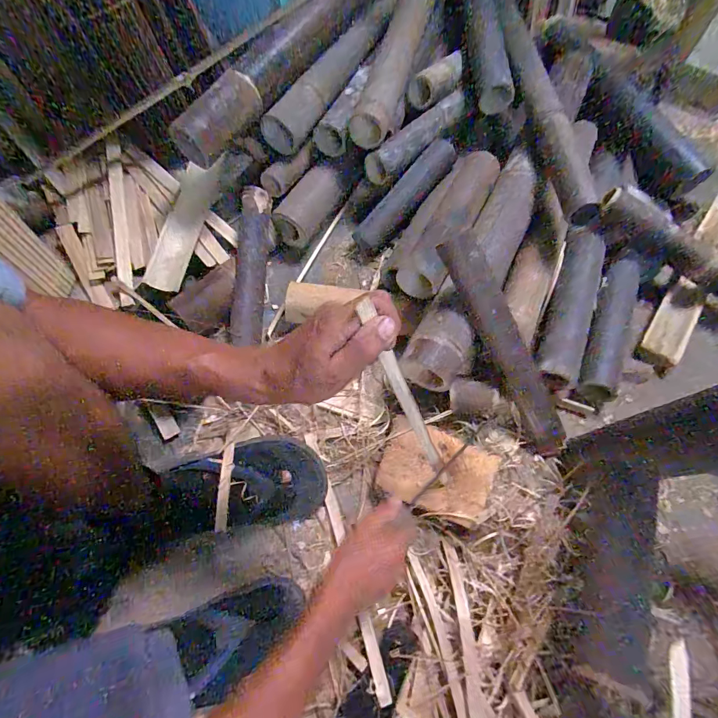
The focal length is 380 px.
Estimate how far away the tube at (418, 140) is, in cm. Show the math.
Opposite edges: (366, 177), (464, 102)
Actual span ~ 23.6 cm
Span in pixels = sqrt((464 - 366)**2 + (177 - 102)**2) = 123 px
Depth = focal length * actual span / span in pixels = 380 * 23.6 / 123 = 72.9 cm
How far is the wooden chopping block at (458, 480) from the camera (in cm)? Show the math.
Opposite edges: (383, 451), (490, 492)
Actual span ~ 17.4 cm
Span in pixels = sqrt((490 - 383)**2 + (492 - 451)**2) = 115 px
Depth = focal length * actual span / span in pixels = 380 * 17.4 / 115 = 57.5 cm
